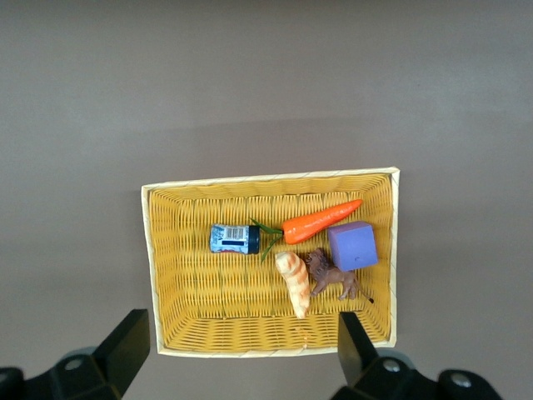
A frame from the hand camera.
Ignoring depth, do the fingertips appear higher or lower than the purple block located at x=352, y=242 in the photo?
In the photo, the fingertips appear lower than the purple block located at x=352, y=242.
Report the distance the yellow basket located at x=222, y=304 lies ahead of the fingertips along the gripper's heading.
37.9 centimeters or so.
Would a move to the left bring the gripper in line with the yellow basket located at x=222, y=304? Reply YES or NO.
YES
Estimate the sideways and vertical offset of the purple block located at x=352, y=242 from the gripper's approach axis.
The alignment correction needed for the purple block located at x=352, y=242 in the gripper frame is 14.1 centimeters right and 4.0 centimeters down.
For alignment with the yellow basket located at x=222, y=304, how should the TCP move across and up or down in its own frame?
To line the gripper up with the yellow basket located at x=222, y=304 in its own frame, it should move 6.5 centimeters left and 16.4 centimeters down.
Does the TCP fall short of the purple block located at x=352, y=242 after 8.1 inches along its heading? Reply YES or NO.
YES
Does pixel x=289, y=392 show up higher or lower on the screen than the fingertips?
Pixel x=289, y=392 is lower in the picture.
